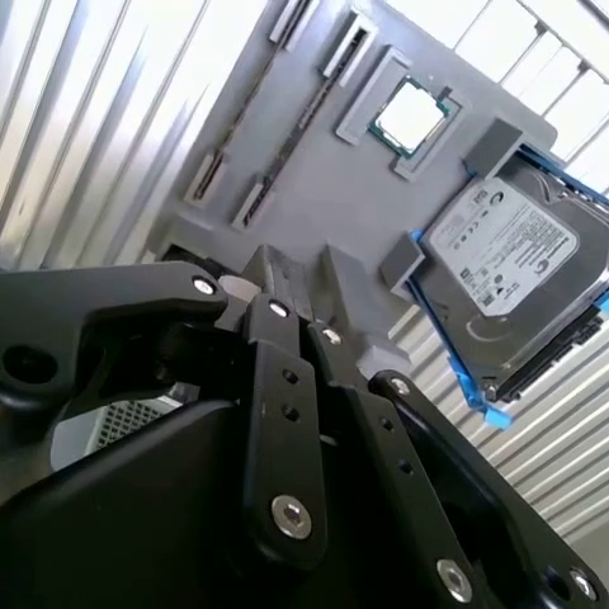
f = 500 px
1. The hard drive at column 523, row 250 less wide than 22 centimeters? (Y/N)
Y
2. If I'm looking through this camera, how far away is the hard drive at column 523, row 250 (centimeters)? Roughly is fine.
27 centimeters
